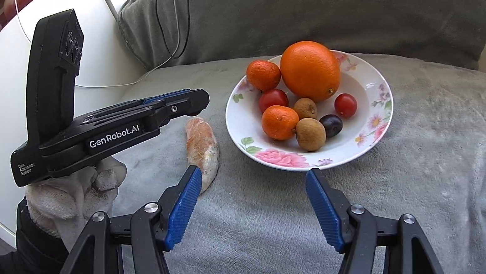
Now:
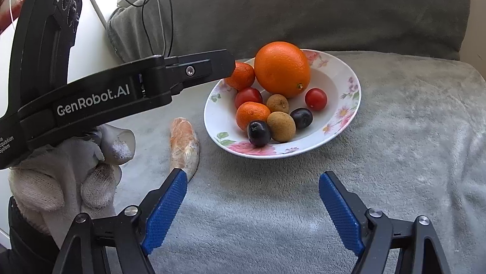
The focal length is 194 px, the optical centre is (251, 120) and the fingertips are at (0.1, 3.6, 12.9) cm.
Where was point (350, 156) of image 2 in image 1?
[380, 168]
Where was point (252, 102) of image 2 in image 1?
[280, 106]
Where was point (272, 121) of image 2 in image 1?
[303, 128]
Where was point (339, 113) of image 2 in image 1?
[371, 122]
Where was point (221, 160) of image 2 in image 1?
[244, 167]
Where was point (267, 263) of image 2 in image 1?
out of view
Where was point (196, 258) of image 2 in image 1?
[216, 272]
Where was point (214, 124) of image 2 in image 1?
[238, 127]
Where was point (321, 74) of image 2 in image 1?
[350, 79]
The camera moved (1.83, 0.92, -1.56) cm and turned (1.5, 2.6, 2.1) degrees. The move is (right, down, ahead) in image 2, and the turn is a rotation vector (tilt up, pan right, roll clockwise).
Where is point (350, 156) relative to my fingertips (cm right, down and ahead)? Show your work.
Match in image 1: (380, 168)
Lens distortion: too large to triangulate
Estimated depth ≈ 16.1 cm
Right of the camera ≈ 9.2 cm
Down from the camera ≈ 3.3 cm
From the fingertips = (right, down, depth) − fingertips = (9.2, 3.3, 16.1) − (0.1, 3.6, 12.9) = (9.1, -0.3, 3.2) cm
Between the fingers? no
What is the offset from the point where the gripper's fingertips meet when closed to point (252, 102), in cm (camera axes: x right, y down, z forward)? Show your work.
Match in image 1: (280, 106)
Lens distortion: small
Corrected for the turn = (280, 106) rotated by (-1.5, -2.6, -2.1) degrees = (271, 110)
Shift in x = 271 − 252 = 19 px
Pixels from centre = 271 − 251 = 20 px
Depth = (focal length × move right − pixels from centre × move ahead) ÷ shift = (194 × 1.83 − 20 × (-1.56)) ÷ 19 = (355.02 − (-31.2)) ÷ 19 = 386.22 ÷ 19 = 20.3 cm
Right of the camera = (x − centre x) × depth ÷ focal length = (252 − 251) × 20.3 ÷ 194 = 0.1 cm
Down from the camera = (y − centre y) × depth ÷ focal length = (102 − 120) × 20.3 ÷ 194 = -1.9 cm
From the fingertips = (right, down, depth) − fingertips = (0.1, -1.9, 20.3) − (0.1, 3.6, 12.9) = (0.0, -5.5, 7.4) cm
Between the fingers? no
